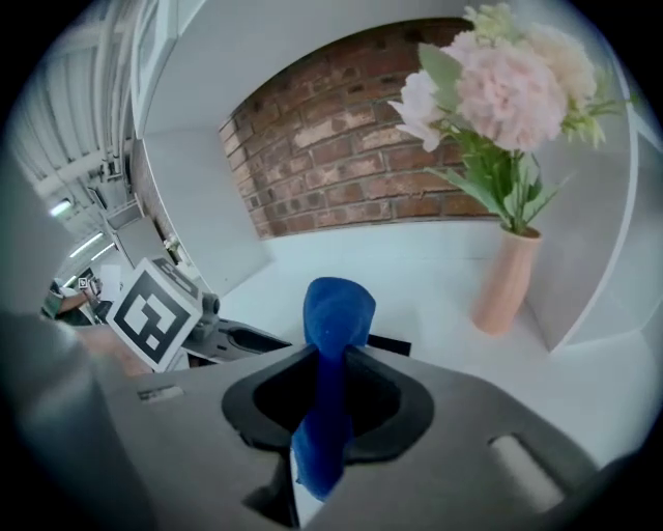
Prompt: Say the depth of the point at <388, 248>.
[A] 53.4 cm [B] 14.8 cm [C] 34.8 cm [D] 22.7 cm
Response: C

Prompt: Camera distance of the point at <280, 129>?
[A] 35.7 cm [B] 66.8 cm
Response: A

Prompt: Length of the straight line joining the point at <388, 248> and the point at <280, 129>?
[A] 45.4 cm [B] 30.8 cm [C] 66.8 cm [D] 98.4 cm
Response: A

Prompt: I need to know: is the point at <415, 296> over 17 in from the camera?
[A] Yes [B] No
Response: B

